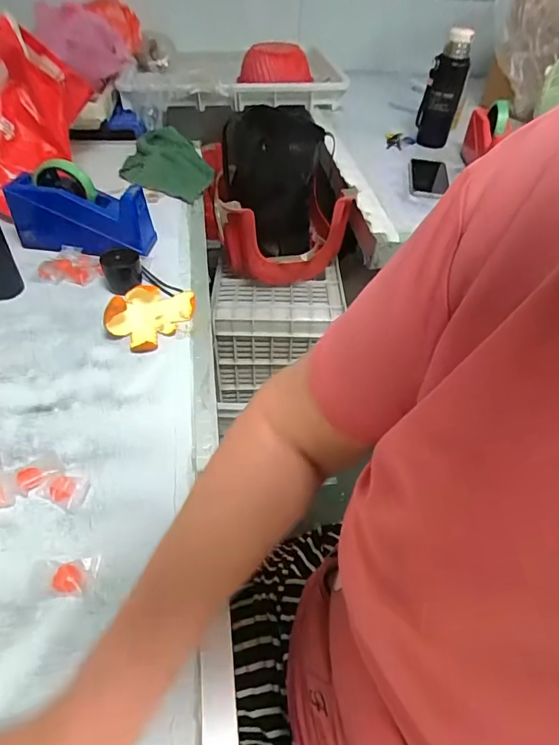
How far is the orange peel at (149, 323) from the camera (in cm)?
59.0
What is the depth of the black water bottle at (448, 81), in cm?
98.7
